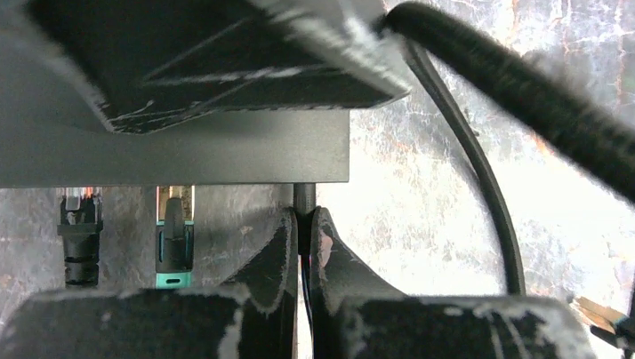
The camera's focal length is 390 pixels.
The z-distance from the camera to pixel (478, 251) is 7.2 inches.
Along the optical axis, pixel (596, 68) is offset behind pixel (377, 140) by 1.5 inches.
Of pixel (180, 282) and pixel (557, 224), the one in front from the camera's view is pixel (180, 282).
The distance from the camera to pixel (19, 283) is 5.0 inches.
Pixel (524, 8) is at a depth of 7.3 inches.
